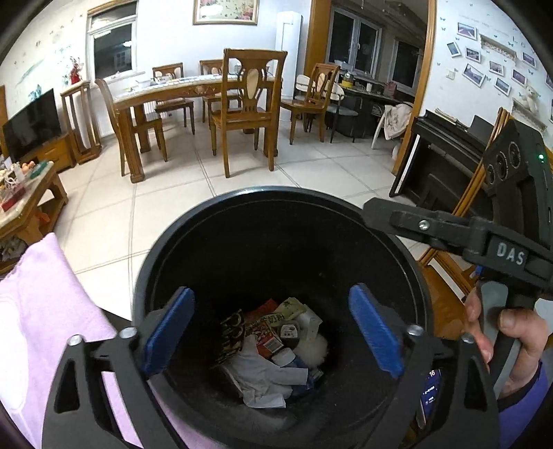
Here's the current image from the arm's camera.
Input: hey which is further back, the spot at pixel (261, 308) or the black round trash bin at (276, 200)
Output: the spot at pixel (261, 308)
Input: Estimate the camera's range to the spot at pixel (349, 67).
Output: about 301.3 cm
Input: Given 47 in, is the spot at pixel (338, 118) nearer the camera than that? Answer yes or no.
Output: no
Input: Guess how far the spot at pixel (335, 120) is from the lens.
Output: about 234.1 cm
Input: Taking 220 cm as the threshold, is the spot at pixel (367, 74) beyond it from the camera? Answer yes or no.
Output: yes
